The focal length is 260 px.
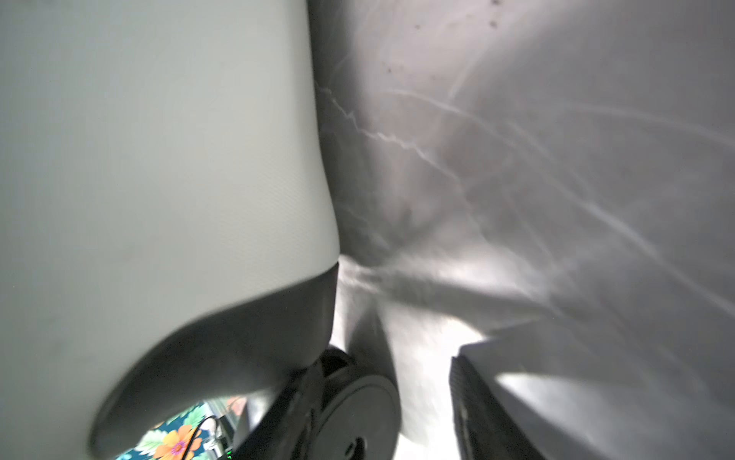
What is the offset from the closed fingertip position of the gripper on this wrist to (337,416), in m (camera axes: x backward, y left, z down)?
(-0.003, 0.016, 0.018)

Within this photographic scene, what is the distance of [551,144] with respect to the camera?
6.5cm

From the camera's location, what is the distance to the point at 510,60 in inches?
2.63

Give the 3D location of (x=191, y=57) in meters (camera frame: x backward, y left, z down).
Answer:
(-0.062, 0.047, -0.037)

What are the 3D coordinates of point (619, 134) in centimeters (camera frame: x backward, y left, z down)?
(-5.6, -5.2, -1.8)

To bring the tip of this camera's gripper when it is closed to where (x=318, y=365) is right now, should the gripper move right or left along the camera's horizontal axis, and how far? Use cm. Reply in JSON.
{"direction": "left", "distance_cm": 2.2}

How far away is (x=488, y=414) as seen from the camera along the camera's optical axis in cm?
7.4

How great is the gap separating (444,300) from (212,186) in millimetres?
82

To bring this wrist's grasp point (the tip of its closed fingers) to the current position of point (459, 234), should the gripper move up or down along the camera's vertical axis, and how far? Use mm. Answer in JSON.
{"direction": "up", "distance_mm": 47}

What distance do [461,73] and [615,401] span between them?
9.2 centimetres

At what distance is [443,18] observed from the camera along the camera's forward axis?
75 millimetres

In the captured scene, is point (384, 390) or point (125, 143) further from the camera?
point (384, 390)

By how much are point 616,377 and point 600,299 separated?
19mm

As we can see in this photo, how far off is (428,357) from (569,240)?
0.069 m

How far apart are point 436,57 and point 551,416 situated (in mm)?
107

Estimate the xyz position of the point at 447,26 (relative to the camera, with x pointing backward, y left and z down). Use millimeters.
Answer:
(-75, -19, -53)

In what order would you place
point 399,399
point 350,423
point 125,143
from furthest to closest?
point 399,399 → point 350,423 → point 125,143

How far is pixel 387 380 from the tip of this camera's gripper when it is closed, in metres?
0.030

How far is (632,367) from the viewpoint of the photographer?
0.205 feet

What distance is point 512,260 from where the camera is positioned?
7.7 cm

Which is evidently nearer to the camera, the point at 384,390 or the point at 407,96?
the point at 407,96

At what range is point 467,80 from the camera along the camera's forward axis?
0.245 ft

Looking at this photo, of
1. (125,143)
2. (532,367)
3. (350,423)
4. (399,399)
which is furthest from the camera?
(399,399)

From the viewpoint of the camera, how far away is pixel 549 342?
0.074m

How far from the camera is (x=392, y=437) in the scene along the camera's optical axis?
0.121m

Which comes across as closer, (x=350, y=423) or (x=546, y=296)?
(x=546, y=296)

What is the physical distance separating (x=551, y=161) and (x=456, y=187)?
2.7 cm
